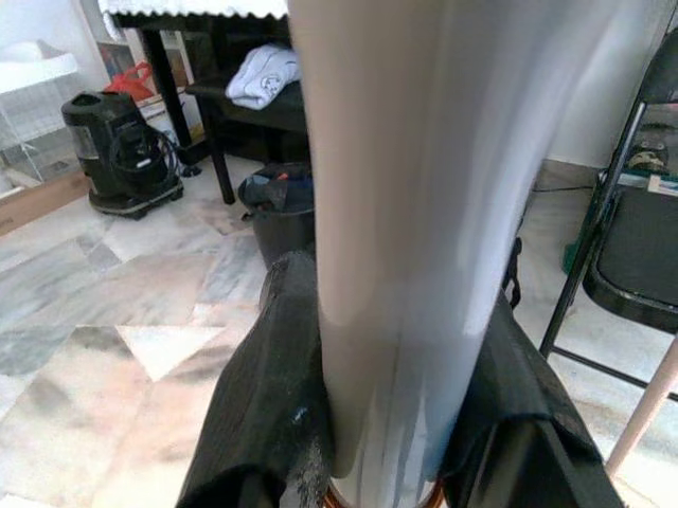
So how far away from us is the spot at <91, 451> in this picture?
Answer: Approximately 85.4 centimetres.
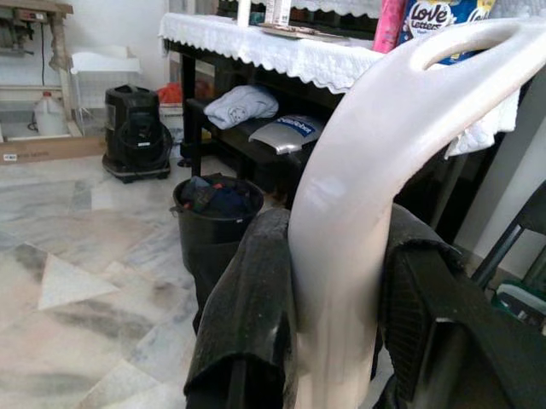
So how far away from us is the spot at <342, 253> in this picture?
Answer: Approximately 6.5 centimetres.
